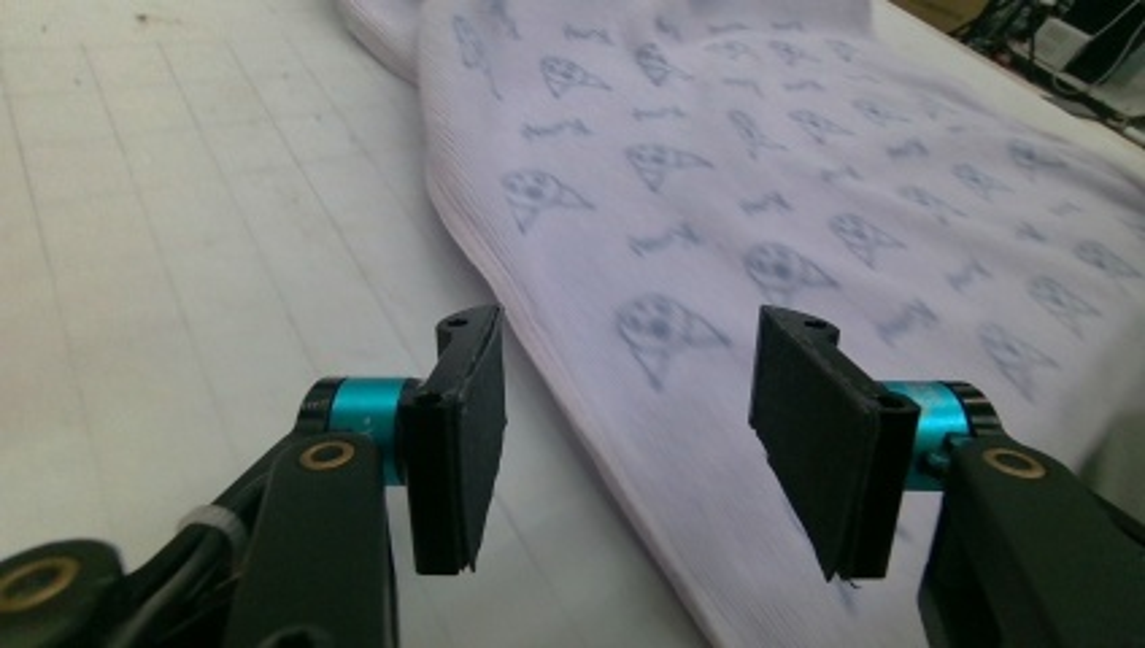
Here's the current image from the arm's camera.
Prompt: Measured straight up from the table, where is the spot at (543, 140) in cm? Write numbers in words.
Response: Zero centimetres.

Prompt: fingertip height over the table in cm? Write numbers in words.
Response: Three centimetres.

